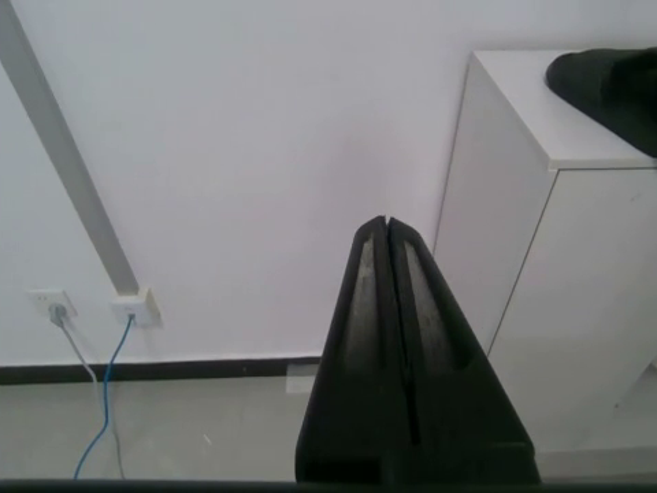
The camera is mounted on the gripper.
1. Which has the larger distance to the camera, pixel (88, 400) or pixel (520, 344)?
pixel (88, 400)
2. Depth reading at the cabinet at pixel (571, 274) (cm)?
40.5
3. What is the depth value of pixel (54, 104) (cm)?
54.1
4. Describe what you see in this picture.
My dark gripper fingers point toward a plain wall, with a white cabinet on the right and cables plugged into wall outlets on the left.
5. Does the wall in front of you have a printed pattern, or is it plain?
The wall is plain, with no printed pattern.
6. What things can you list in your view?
Gripper fingers, wall, white cabinet, dark object on the cabinet, outlets, cables, baseboard, floor
